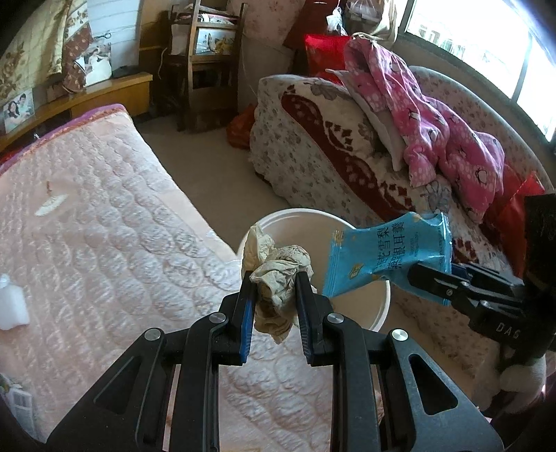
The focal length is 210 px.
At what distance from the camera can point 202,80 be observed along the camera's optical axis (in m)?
1.06

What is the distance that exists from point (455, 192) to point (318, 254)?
54.5 cm

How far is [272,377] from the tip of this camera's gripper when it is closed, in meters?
0.09

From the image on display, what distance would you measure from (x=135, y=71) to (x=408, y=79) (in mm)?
1571

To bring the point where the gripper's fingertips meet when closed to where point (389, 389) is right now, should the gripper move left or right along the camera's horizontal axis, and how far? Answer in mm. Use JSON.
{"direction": "right", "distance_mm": 39}

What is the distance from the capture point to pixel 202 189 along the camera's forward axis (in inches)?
35.81

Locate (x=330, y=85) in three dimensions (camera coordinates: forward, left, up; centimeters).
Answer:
(61.7, -19.5, 50.2)

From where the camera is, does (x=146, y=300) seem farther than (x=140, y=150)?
No

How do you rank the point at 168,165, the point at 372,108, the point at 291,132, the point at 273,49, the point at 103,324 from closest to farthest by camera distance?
1. the point at 103,324
2. the point at 372,108
3. the point at 291,132
4. the point at 168,165
5. the point at 273,49

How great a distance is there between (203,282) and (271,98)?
2.392 ft

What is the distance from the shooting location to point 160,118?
1.30 meters

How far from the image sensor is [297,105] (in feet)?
1.96

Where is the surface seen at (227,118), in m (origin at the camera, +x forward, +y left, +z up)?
(1.281, 0.322, 0.731)

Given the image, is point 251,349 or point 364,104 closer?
point 251,349

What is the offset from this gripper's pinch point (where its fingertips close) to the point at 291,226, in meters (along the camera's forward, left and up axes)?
(0.278, -0.031, 0.037)

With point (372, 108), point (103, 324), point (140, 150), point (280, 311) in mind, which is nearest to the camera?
point (280, 311)

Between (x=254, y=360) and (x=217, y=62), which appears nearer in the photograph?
(x=254, y=360)

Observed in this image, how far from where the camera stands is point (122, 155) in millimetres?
278

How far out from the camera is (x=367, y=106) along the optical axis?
1.738ft

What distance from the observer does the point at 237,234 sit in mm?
796

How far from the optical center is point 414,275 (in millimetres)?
135

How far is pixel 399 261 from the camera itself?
15.0cm

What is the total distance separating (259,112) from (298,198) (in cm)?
39.4

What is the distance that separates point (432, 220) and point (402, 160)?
1.500 ft

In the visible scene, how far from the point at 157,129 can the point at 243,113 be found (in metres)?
0.61

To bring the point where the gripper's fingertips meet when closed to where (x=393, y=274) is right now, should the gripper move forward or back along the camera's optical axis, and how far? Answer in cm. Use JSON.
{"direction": "forward", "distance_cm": 2.0}

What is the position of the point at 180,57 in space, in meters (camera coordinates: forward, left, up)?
(0.877, 0.566, 1.009)
